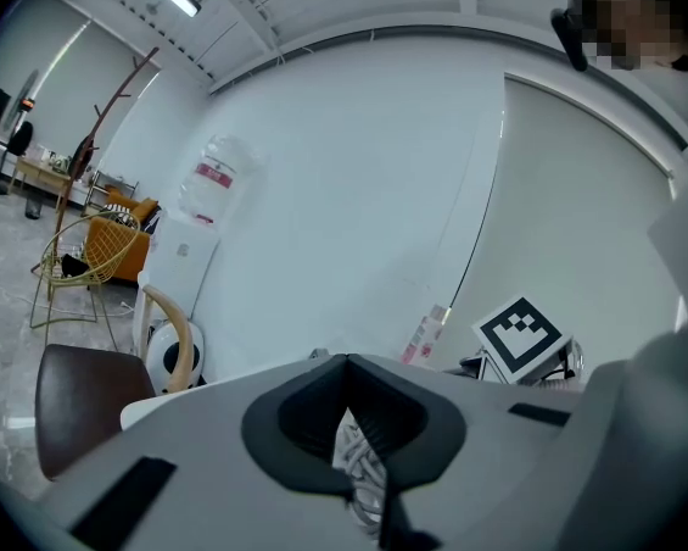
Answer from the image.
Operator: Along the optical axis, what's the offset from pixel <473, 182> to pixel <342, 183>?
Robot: Approximately 7 inches.
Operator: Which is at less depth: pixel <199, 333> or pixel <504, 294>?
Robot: It looks like pixel <504, 294> is nearer.
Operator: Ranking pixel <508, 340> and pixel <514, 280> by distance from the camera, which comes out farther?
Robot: Pixel <514, 280> is the more distant one.
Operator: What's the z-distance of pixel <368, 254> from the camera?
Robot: That's 23 inches.
